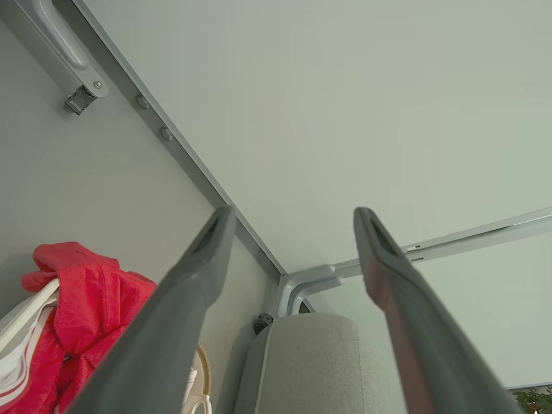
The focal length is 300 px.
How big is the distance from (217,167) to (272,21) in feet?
1.246

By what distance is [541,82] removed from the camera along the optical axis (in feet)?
1.857

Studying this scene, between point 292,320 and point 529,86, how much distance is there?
75.9 cm

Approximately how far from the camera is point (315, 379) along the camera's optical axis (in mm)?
608

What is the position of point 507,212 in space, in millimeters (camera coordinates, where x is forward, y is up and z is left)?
(759, -13, -629)

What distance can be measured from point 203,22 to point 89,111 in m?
0.324

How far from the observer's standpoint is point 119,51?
2.282 ft

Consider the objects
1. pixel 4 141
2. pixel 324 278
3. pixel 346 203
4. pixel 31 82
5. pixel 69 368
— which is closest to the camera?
pixel 69 368

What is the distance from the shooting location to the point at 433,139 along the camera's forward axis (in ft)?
2.252

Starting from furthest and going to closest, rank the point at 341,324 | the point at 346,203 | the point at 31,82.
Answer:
the point at 346,203 > the point at 341,324 > the point at 31,82

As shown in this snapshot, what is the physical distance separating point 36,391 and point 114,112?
0.620 m

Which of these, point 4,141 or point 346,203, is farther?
point 346,203

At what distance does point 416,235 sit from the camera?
858mm

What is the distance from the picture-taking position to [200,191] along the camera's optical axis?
0.931 meters

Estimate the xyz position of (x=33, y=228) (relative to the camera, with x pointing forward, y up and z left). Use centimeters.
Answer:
(49.5, -3.6, 41.0)

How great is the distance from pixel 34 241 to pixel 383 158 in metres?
0.745

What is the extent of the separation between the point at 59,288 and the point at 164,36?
1.859 feet

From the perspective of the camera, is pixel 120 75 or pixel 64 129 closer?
pixel 64 129

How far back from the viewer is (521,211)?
2.456 ft

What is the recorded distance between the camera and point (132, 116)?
78.6cm

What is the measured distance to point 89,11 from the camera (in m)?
0.656

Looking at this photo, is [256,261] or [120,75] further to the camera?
[256,261]

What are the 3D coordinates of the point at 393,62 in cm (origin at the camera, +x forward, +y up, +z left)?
(61.2, 30.1, -24.5)
